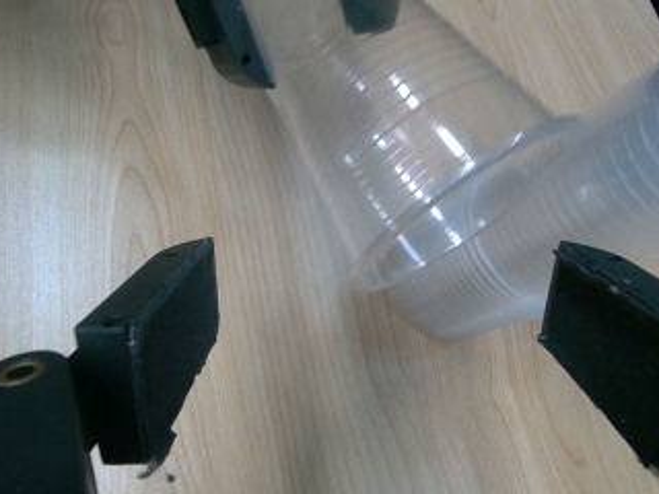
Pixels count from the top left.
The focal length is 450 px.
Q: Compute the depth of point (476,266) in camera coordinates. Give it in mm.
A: 179mm
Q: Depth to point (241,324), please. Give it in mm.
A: 229mm
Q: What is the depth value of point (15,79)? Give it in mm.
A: 240mm
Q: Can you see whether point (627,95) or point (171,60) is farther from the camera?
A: point (171,60)
